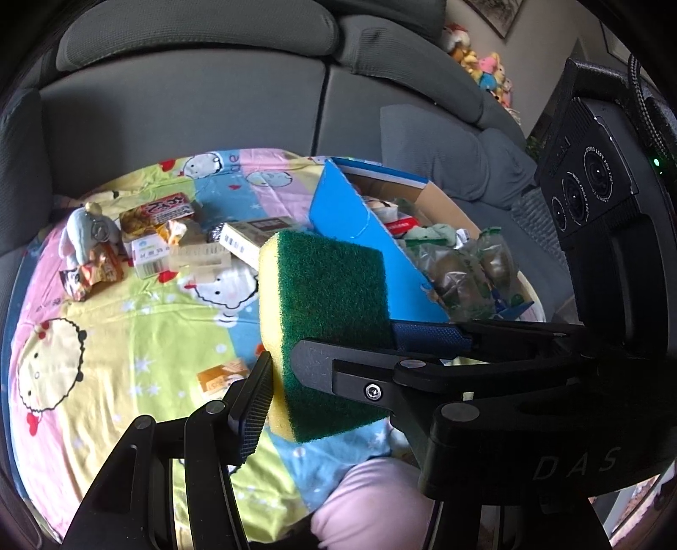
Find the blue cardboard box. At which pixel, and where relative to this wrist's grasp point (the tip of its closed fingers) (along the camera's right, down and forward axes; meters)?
(360, 220), offset (0.029, -0.119, 0.179)

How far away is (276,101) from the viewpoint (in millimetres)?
519

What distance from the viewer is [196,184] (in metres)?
0.47

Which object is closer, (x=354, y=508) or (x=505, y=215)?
(x=354, y=508)

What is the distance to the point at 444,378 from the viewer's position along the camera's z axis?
56 millimetres

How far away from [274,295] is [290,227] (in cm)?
28.5

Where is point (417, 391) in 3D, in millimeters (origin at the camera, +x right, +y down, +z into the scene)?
(20, 25, 60)

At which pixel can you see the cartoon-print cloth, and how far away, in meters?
(126,330), 0.237 meters

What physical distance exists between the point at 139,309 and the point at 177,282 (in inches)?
2.57

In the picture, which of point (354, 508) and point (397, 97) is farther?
point (397, 97)

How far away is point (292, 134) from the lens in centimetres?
60.1

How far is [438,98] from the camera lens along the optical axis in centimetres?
69.8

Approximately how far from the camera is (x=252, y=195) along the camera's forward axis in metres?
0.48

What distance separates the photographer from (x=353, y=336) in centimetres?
11.7

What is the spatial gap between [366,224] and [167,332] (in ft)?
0.87

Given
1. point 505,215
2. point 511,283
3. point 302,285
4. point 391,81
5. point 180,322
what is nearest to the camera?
point 302,285

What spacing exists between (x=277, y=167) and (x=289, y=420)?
0.61m

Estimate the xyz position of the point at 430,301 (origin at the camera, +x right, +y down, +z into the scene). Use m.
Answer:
(0.086, 0.011, 0.229)

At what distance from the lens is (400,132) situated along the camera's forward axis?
0.68 metres
